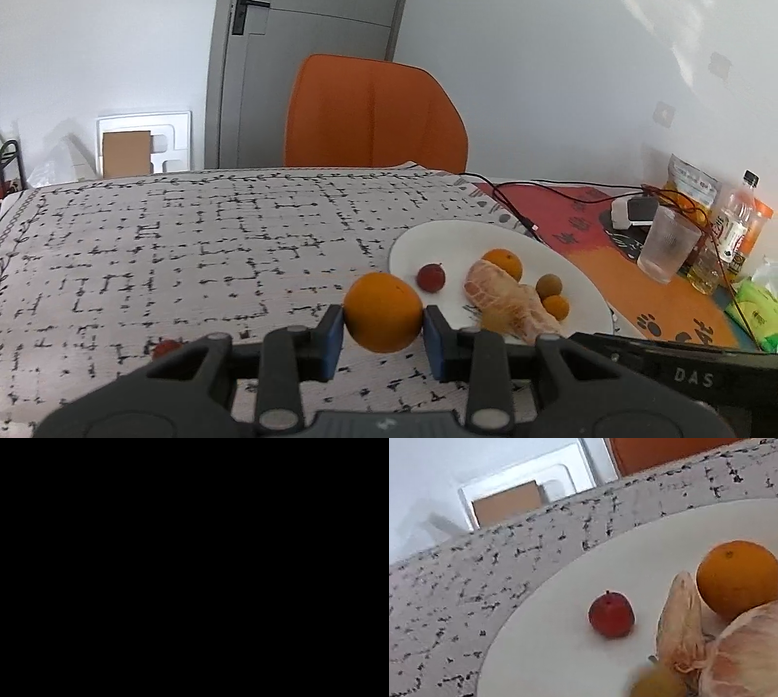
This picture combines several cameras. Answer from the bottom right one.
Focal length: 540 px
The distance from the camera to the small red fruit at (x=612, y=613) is 291 millimetres.
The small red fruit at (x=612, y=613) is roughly 25 millimetres across.
